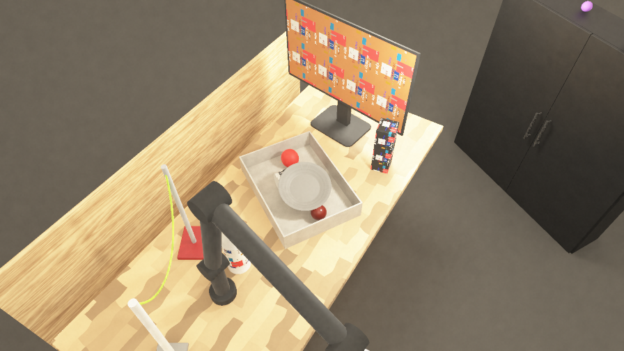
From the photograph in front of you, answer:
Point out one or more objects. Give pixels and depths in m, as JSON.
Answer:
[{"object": "plate", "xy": [304, 186], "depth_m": 1.564}, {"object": "box", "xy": [384, 145], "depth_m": 1.577}, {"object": "ball", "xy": [319, 213], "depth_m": 1.507}, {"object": "monitor", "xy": [349, 71], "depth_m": 1.616}]

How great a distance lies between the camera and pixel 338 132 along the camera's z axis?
1819 millimetres

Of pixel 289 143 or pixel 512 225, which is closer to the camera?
pixel 289 143

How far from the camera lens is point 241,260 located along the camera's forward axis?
136.2 centimetres

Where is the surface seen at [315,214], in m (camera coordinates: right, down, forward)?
(0.011, 0.134, 1.510)

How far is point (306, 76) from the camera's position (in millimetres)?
1810

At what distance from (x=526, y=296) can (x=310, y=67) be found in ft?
4.76

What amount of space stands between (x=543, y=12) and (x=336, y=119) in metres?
0.97

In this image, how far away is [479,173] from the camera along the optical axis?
8.285ft

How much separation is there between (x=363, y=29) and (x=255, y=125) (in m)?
0.73

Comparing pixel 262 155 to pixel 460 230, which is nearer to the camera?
pixel 262 155

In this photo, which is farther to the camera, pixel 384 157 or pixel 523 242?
pixel 523 242

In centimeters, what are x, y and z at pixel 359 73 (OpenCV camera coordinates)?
(17.1, -37.1, 158.8)

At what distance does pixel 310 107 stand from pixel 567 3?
115.6cm

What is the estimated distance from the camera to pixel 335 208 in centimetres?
157.9

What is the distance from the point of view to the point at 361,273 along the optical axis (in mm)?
2126

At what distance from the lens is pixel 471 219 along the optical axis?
2.32 metres

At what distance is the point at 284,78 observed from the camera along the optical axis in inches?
80.19
